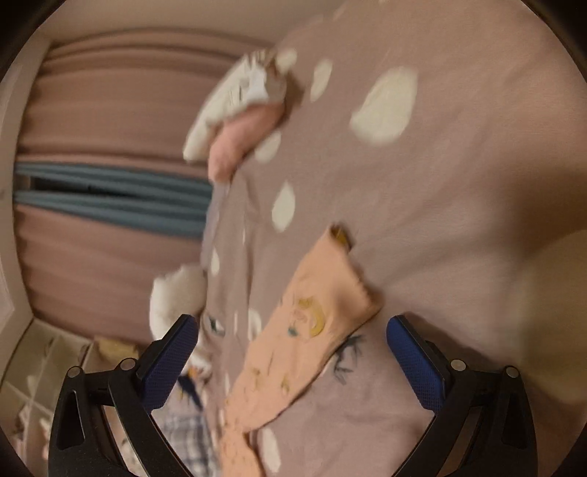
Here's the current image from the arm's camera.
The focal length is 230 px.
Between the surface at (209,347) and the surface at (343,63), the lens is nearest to the surface at (343,63).
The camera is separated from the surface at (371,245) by ten centimetres.
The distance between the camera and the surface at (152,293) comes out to fifty-one centimetres.
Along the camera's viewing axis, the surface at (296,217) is nineteen centimetres out.
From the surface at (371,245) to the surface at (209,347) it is sixty centimetres.
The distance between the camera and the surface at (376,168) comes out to ten centimetres.
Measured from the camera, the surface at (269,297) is twenty-three centimetres away.
